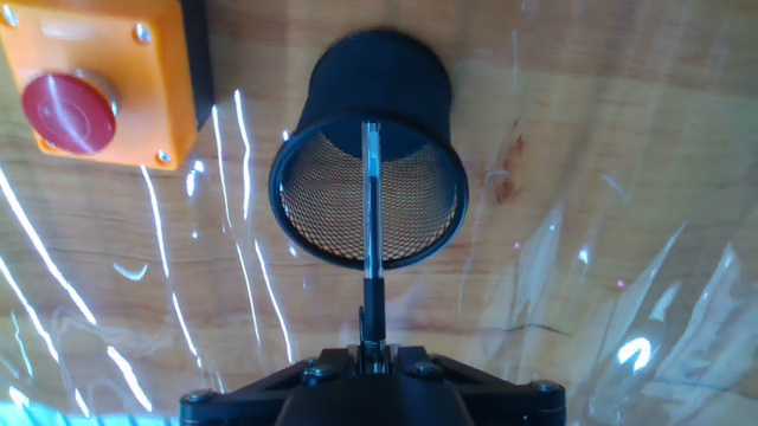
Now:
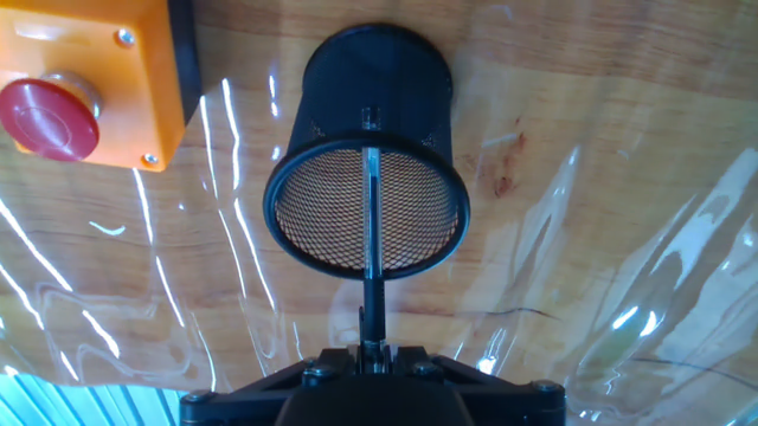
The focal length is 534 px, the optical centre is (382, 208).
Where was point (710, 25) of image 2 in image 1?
[694, 23]
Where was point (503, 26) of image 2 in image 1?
[497, 30]
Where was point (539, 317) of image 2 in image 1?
[549, 334]
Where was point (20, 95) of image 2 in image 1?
[45, 86]
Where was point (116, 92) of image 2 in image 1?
[133, 91]
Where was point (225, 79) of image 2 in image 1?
[237, 90]
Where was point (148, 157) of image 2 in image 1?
[162, 156]
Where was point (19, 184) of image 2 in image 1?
[39, 199]
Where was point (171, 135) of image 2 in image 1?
[184, 134]
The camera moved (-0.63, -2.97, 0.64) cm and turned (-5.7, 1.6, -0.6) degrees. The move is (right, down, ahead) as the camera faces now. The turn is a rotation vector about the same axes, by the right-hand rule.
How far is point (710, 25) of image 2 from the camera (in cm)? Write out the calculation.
Match in image 1: (694, 23)
Lens distortion: small
Corrected for the turn = (694, 23) rotated by (5.7, -1.6, 0.6) degrees = (689, -32)
Parallax in y = -32 - 25 = -57 px
Pixels from centre = -32 - 208 = -240 px
Depth = (focal length × move down - pixels from centre × move ahead) / parallax = (534 × (-2.97) - (-240) × 0.64) / (-57) = (-1585.98 - (-153.6)) / (-57) = -1432.38 / (-57) = 25.1 cm
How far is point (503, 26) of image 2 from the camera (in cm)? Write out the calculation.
Match in image 1: (497, 30)
Lens distortion: small
Corrected for the turn = (497, 30) rotated by (5.7, -1.6, 0.6) degrees = (488, -29)
Parallax in y = -29 - 26 = -55 px
Pixels from centre = -29 - 208 = -237 px
Depth = (focal length × move down - pixels from centre × move ahead) / parallax = (534 × (-2.97) - (-237) × 0.64) / (-55) = (-1585.98 - (-151.68)) / (-55) = -1434.3 / (-55) = 26.1 cm
